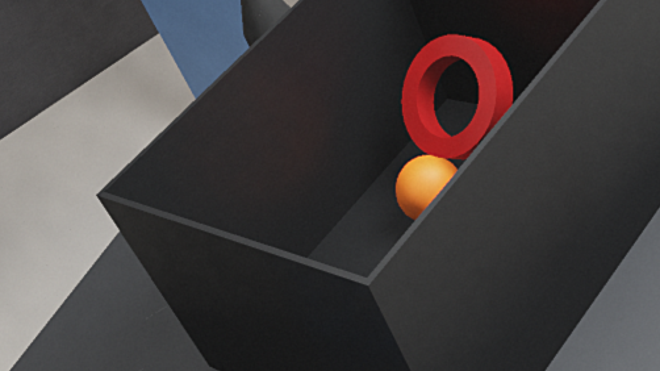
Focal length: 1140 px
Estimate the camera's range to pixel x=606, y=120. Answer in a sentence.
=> In camera coordinates, pixel x=606, y=120 has a depth of 35.6 inches.
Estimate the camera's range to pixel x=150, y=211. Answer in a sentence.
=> In camera coordinates, pixel x=150, y=211 has a depth of 34.8 inches.
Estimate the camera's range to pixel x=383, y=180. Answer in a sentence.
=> In camera coordinates, pixel x=383, y=180 has a depth of 45.9 inches.
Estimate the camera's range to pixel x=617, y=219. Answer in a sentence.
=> In camera coordinates, pixel x=617, y=219 has a depth of 37.3 inches.
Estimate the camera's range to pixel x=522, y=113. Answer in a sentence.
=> In camera coordinates, pixel x=522, y=113 has a depth of 32.2 inches.
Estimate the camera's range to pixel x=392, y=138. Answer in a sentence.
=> In camera coordinates, pixel x=392, y=138 has a depth of 46.4 inches.
